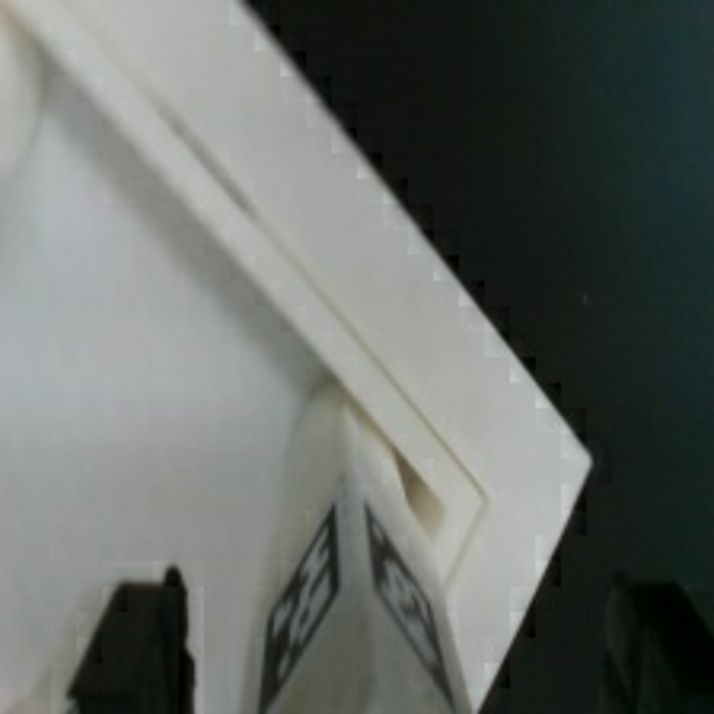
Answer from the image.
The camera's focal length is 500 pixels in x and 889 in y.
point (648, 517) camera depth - 16.8 centimeters
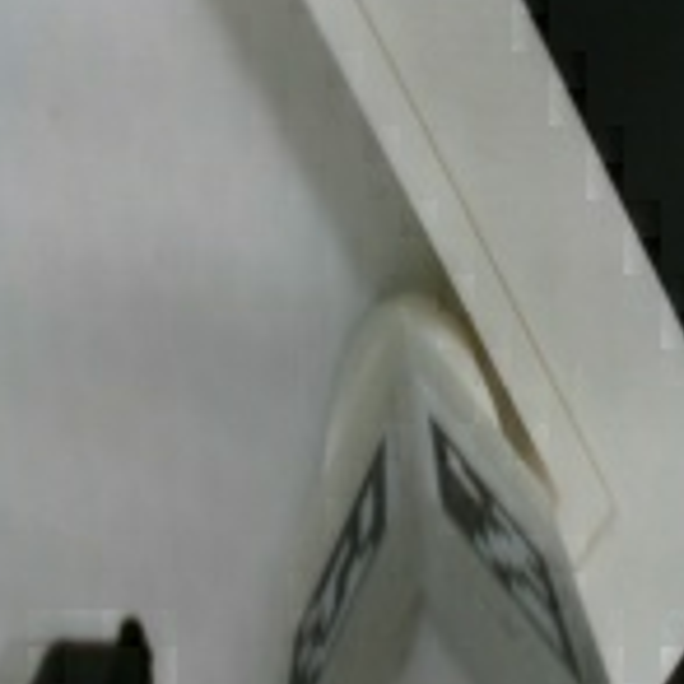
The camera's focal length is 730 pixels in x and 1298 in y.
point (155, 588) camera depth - 16.3 centimeters
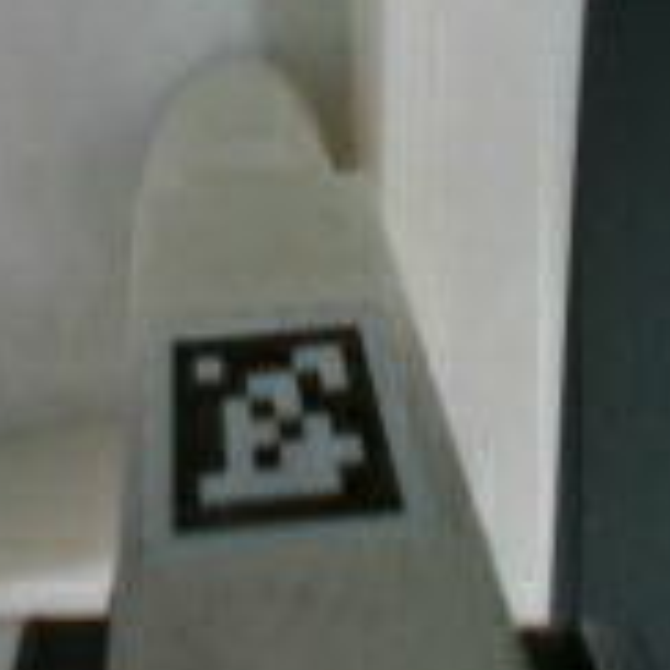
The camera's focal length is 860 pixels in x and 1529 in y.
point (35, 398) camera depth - 14.7 centimeters
